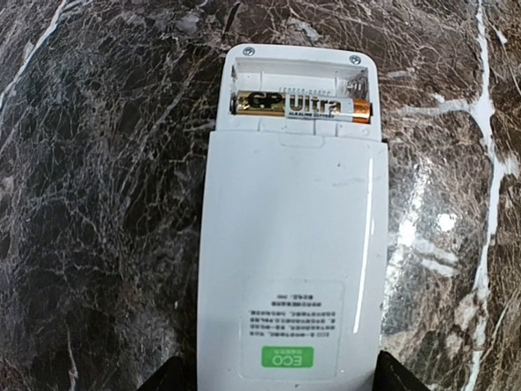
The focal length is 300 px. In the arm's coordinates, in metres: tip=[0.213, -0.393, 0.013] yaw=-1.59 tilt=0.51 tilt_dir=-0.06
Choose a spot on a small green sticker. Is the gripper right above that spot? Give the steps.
Small green sticker: pixel (287, 358)
Going straight down, the gripper lands at: (280, 371)
Offset right in the picture ≈ 0.002 m
Offset up in the picture ≈ 0.011 m
Picture right, in the arm's axes = (cos(yaw), sin(yaw)) = (cos(-1.59), sin(-1.59)) = (-0.019, -1.000)
Picture up, in the arm's axes = (-sin(yaw), cos(yaw)) = (1.000, -0.019)
Move = offset right * picture right + offset up * picture up = 0.002 * (-0.019, -1.000) + 0.011 * (1.000, -0.019) = (0.011, -0.002) m
New position = tip + move = (0.213, -0.393) + (0.011, -0.002) = (0.224, -0.395) m
Length of the move = sqrt(0.011^2 + (-0.002)^2) = 0.011 m
Lined up (within 0.02 m)? 0.011 < 0.02, so yes
